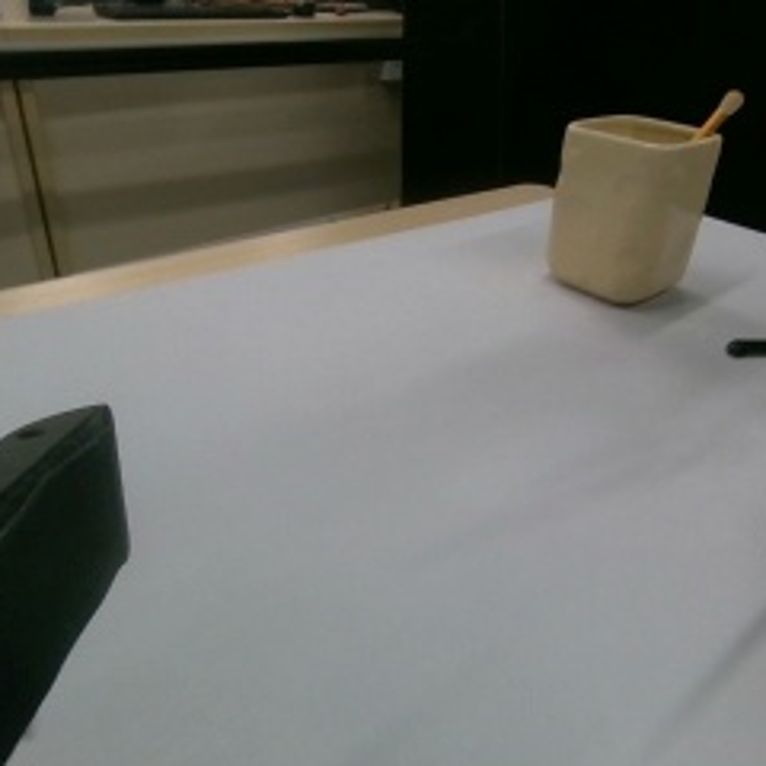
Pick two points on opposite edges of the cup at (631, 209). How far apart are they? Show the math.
Actual span ≈ 9.6 cm
Opposite edges: (556, 195), (697, 223)
Span in the image = √((697 − 556)² + (223 − 195)²) = 144 px
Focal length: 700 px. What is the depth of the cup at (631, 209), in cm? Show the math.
Distance = focal length × actual span ÷ span in the image = 700 × 9.6 ÷ 144 = 46.7 cm
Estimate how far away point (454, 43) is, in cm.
135.8
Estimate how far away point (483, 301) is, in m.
0.480
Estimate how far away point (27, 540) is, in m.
0.070
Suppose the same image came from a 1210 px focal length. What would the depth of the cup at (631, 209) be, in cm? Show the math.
Distance = focal length × actual span ÷ span in the image = 1210 × 9.6 ÷ 144 = 80.7 cm
